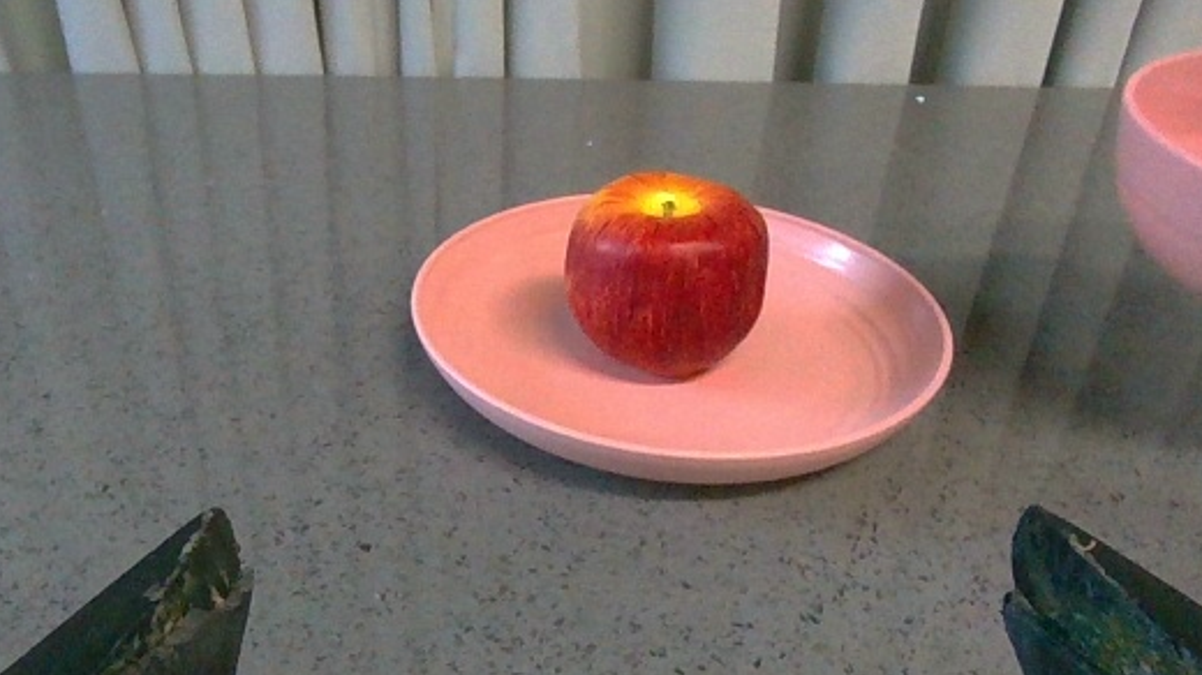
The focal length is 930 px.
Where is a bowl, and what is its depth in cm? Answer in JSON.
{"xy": [1170, 211], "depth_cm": 27.2}
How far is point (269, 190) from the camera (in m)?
0.509
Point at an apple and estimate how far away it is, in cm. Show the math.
Pixel: (669, 246)
Opposite edges: (567, 254), (764, 293)
Size in the image = sqrt((764 - 567)**2 + (293 - 254)**2) = 201 px
Physical size ~ 6.9 cm
Distance from the camera = focal length * physical size / size in the image = 930 * 6.9 / 201 = 31.9 cm
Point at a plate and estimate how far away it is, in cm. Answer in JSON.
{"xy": [847, 350], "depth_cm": 35.1}
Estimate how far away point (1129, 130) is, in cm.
29.6
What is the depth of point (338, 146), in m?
0.572
